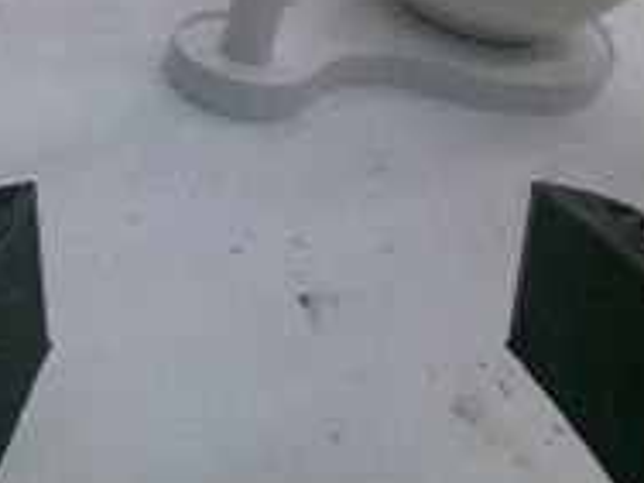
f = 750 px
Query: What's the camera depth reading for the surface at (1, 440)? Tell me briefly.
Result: Its depth is about 8.7 centimetres.
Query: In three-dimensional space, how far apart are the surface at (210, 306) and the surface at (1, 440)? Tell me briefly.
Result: Roughly 11.4 centimetres in a straight line.
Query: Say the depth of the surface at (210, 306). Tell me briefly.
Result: The depth is 20.1 centimetres.
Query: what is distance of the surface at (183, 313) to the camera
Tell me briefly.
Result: It's about 19.6 centimetres away.
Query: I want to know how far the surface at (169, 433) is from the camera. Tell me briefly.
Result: The surface at (169, 433) sits about 16.9 centimetres away.
